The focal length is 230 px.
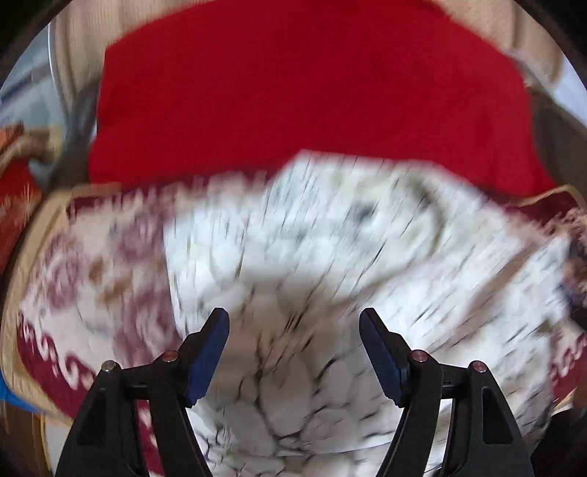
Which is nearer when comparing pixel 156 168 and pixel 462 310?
pixel 462 310

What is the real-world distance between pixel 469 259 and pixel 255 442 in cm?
27.2

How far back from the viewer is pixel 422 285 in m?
0.197

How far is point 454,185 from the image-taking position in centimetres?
23.6

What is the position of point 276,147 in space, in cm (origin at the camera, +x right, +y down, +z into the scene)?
(-3.3, -20.2, 40.1)

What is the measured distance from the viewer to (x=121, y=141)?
1.280ft

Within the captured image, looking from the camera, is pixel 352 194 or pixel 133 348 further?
pixel 352 194

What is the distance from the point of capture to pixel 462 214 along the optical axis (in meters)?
0.220

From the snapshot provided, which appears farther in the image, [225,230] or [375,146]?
[375,146]

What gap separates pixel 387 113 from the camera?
0.368m

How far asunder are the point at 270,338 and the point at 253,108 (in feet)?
1.342

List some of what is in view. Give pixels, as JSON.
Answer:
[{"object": "plain red cover", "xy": [294, 84]}]

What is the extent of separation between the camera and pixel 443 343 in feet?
0.523

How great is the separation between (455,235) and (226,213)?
26.0cm

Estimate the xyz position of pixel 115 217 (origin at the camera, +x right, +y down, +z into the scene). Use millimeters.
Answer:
(-342, -66, 329)

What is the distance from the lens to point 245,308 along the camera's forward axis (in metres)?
0.183

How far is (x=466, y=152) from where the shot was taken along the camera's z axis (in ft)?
1.213

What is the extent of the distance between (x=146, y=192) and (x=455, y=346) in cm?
53.4
